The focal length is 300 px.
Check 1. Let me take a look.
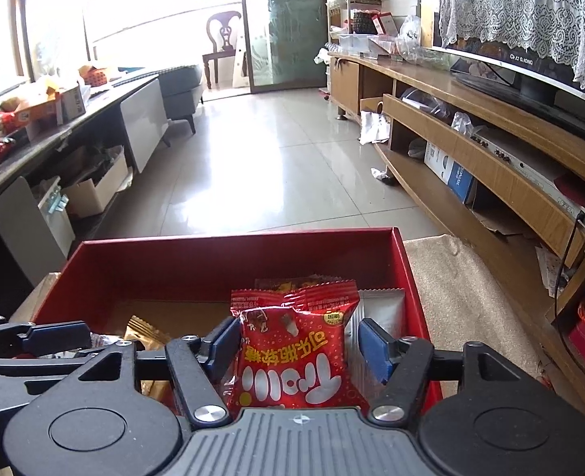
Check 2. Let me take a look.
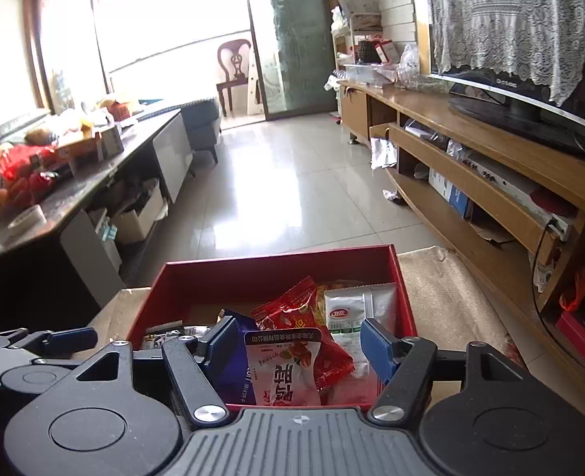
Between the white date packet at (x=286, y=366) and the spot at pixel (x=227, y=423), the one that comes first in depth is the spot at pixel (x=227, y=423).
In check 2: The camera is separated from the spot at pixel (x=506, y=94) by 22.6 inches.
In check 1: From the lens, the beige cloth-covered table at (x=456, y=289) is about 9.6 inches away.
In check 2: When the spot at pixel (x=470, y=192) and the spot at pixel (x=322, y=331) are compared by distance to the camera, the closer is the spot at pixel (x=322, y=331).
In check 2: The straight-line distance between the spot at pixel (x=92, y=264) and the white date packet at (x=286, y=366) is 18.5 inches.
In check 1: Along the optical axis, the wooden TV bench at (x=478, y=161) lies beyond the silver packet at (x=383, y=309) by 11.1 inches.
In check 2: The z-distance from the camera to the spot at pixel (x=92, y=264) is 19.6 inches.
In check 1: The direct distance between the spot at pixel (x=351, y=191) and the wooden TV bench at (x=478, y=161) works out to 20.2 inches.
